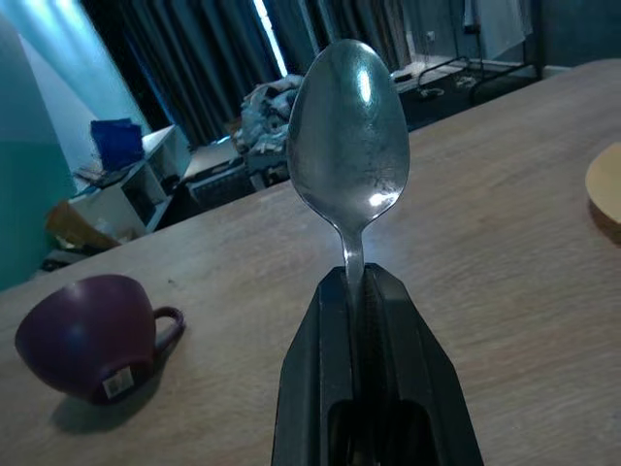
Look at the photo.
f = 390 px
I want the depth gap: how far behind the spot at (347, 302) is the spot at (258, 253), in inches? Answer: approx. 10.5 inches
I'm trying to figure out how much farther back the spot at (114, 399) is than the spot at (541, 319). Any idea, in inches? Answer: approx. 2.5 inches
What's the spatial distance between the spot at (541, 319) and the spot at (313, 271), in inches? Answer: approx. 6.3 inches
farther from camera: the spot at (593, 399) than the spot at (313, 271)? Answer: no
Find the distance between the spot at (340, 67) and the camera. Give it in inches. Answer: approx. 4.9 inches
